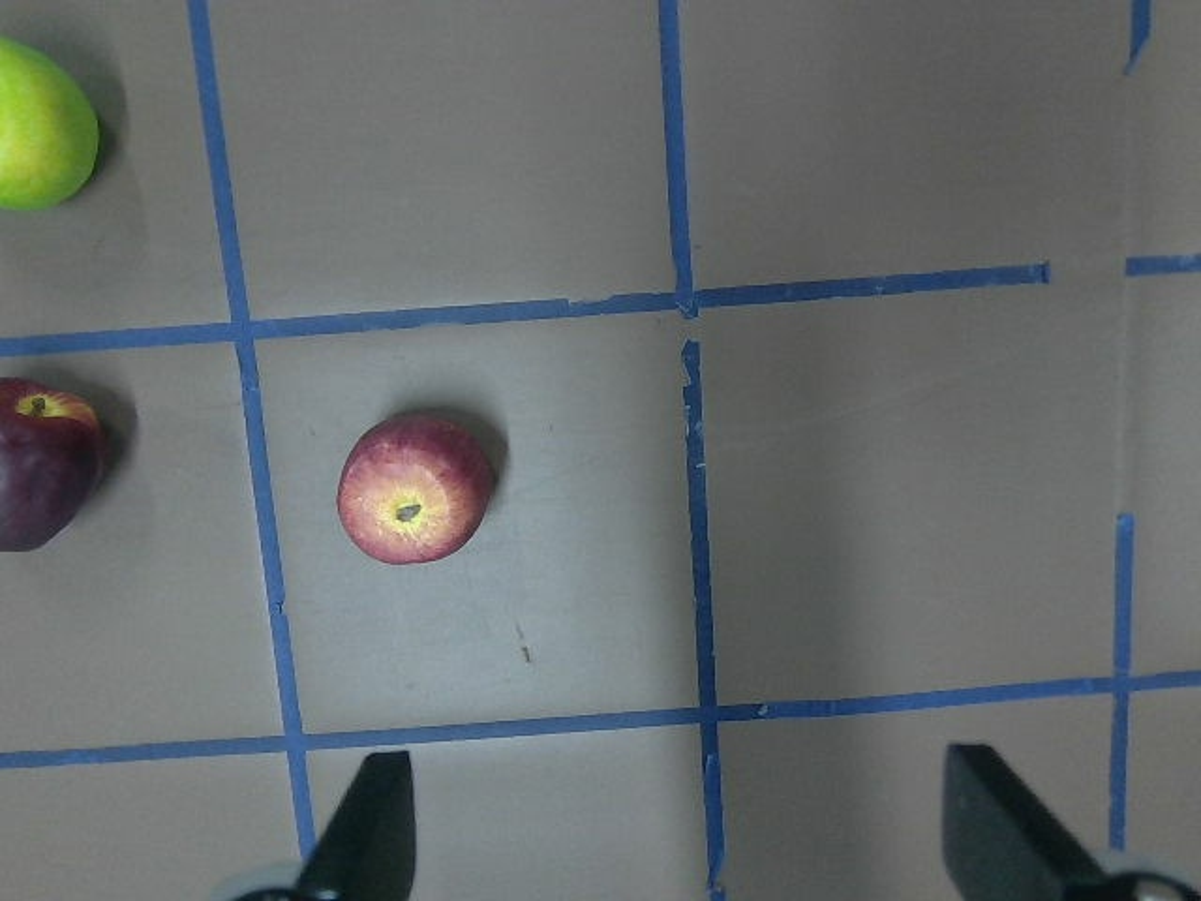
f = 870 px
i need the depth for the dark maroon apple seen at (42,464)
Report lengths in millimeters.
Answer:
422 mm
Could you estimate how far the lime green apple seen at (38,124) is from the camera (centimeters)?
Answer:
40.2 cm
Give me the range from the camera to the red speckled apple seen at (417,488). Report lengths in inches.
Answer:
16.4 in
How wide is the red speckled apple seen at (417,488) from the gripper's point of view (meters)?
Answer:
0.071 m
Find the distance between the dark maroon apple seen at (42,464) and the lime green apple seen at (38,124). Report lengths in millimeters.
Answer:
160 mm
